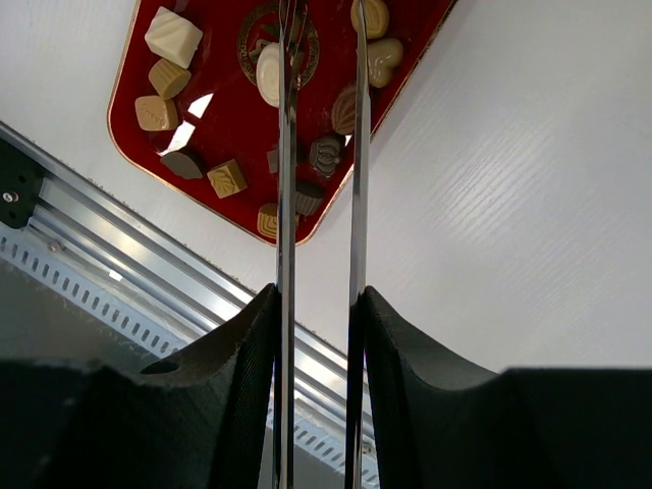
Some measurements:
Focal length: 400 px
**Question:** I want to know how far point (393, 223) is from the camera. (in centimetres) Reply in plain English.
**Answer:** Looks like 29.3 centimeters.

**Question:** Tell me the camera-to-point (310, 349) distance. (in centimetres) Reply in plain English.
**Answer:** Looks like 35.8 centimeters.

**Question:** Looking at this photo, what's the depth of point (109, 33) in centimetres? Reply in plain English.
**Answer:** Its depth is about 27.1 centimeters.

